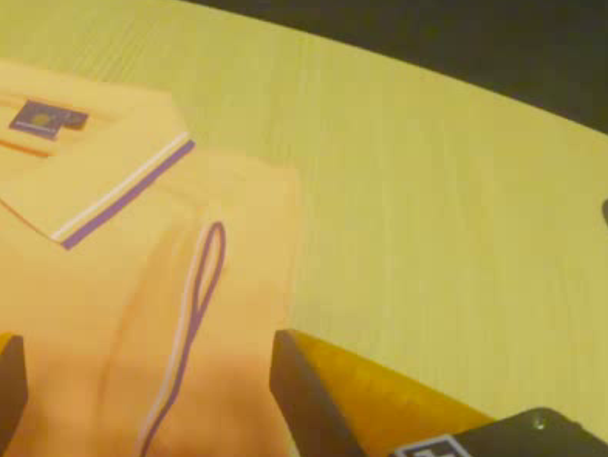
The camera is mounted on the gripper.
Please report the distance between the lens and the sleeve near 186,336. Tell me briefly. About 18.7 centimeters.
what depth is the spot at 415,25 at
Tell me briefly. Looks like 38.9 centimeters.
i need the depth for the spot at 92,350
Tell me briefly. About 17.9 centimeters.
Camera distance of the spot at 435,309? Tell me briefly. Depth: 25.7 centimeters.
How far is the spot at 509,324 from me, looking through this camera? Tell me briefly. Close to 26.7 centimeters.
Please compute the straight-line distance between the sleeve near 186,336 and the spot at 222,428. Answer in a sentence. It's about 4.4 centimeters.
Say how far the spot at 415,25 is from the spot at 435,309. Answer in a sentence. The distance is about 27.3 centimeters.
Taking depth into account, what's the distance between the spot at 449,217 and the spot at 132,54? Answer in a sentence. I get 24.2 centimeters.
